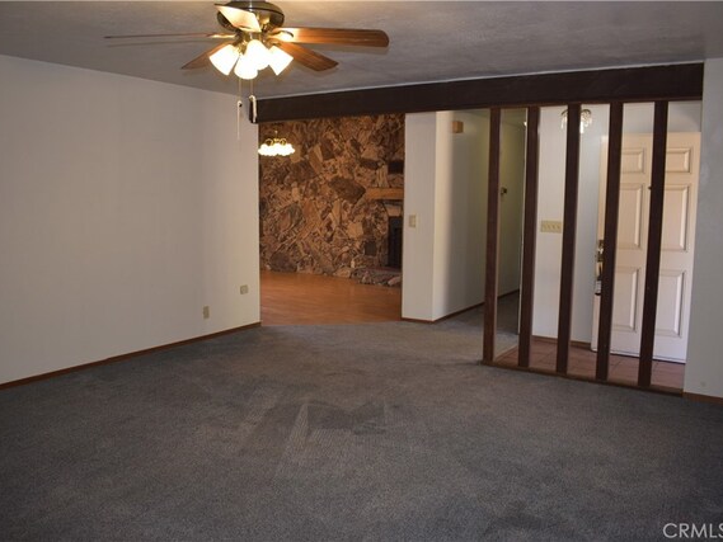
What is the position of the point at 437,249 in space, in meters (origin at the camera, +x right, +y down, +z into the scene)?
(0.80, -0.23, 6.86)

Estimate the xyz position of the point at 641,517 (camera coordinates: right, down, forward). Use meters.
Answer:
(1.22, 1.08, 2.88)

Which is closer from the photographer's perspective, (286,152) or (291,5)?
(291,5)

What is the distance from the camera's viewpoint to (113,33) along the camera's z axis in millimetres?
3747

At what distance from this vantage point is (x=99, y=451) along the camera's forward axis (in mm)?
3505

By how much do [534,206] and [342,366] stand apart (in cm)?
194

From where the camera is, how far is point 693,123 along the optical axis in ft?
17.2

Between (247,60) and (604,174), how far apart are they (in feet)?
12.1

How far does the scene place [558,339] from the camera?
498cm

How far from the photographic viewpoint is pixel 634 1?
10.0 feet

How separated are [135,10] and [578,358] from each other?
167 inches

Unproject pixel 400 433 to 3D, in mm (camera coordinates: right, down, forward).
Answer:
(228, 941, 3801)

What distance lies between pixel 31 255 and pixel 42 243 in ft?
0.40

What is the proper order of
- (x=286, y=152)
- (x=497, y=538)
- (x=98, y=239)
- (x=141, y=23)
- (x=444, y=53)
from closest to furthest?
(x=497, y=538), (x=141, y=23), (x=444, y=53), (x=98, y=239), (x=286, y=152)

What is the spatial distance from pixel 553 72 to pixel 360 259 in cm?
573

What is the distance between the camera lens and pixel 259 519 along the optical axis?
283 cm

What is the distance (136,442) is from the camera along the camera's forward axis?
143 inches

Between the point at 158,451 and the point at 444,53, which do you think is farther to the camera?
the point at 444,53

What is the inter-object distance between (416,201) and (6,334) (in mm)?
4019

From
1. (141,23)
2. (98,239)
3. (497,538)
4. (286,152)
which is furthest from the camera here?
(286,152)

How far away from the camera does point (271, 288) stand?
9128 millimetres

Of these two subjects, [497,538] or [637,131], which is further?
[637,131]

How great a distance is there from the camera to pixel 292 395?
4448 mm
